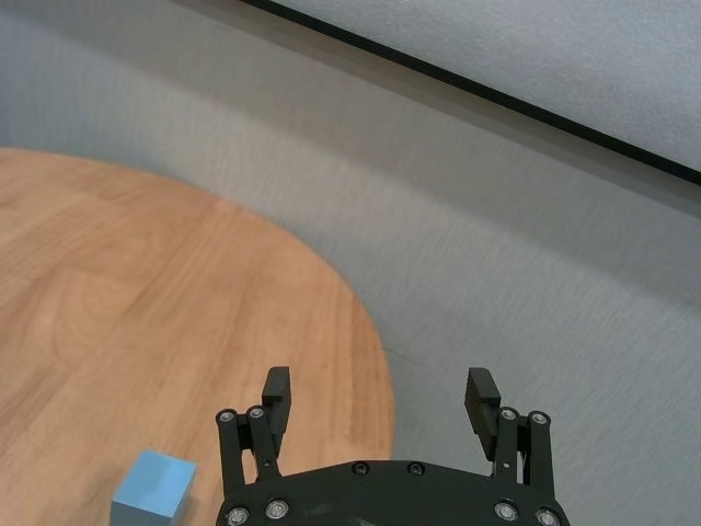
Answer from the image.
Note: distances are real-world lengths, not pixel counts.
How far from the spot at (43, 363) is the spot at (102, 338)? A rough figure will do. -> It's about 4 cm.
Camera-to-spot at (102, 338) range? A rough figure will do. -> 32 cm or so.
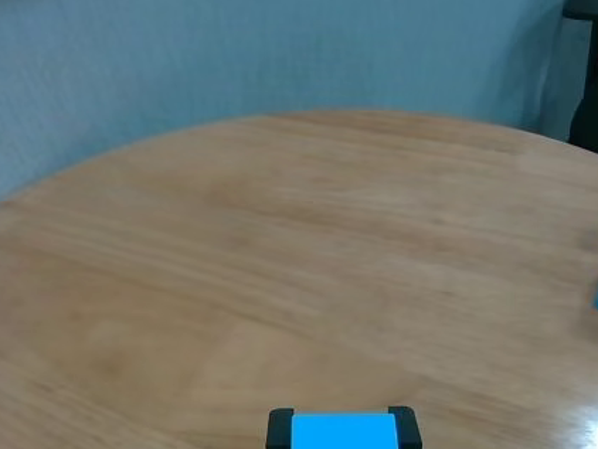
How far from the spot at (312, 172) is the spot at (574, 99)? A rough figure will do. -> It's about 110 cm.
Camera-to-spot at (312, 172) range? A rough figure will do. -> 40 cm or so.
